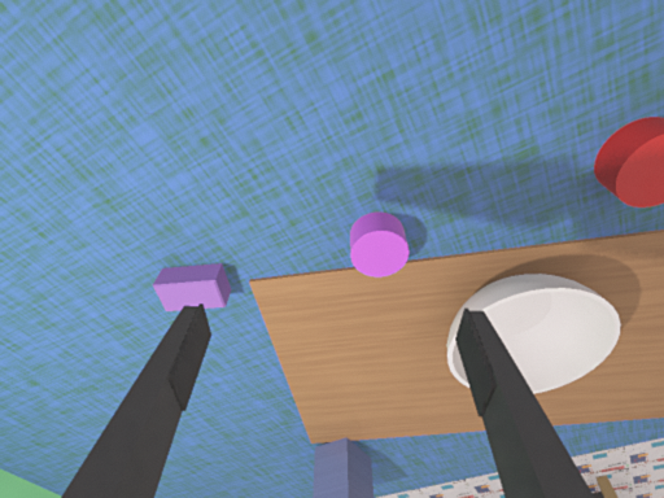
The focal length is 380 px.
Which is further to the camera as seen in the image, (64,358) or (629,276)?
(64,358)

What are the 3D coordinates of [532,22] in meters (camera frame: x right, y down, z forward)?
(0.093, -0.105, 0.177)

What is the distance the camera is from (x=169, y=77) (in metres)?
0.192

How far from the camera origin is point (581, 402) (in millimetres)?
353

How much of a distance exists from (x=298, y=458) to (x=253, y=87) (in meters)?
0.392

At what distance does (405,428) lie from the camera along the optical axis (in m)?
0.383

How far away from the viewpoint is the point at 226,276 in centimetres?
26.7

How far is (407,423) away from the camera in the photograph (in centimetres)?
37.7

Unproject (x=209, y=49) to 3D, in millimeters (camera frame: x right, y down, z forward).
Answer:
(-59, -96, 185)

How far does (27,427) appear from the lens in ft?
1.289

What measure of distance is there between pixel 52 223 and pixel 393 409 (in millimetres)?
313

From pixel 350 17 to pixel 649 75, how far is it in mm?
151

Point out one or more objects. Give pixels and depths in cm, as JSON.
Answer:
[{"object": "bowl", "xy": [544, 327], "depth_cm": 28.4}, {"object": "block", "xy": [192, 287], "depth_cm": 25.0}, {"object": "cylinder", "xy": [378, 244], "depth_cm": 22.5}]

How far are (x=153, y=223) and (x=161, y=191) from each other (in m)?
0.026

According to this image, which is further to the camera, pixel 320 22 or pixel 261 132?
pixel 261 132

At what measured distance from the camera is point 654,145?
18.9cm

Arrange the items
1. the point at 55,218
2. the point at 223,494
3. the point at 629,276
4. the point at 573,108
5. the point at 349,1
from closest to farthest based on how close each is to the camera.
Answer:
the point at 349,1 < the point at 573,108 < the point at 55,218 < the point at 629,276 < the point at 223,494

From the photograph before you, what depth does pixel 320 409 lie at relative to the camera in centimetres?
36.3
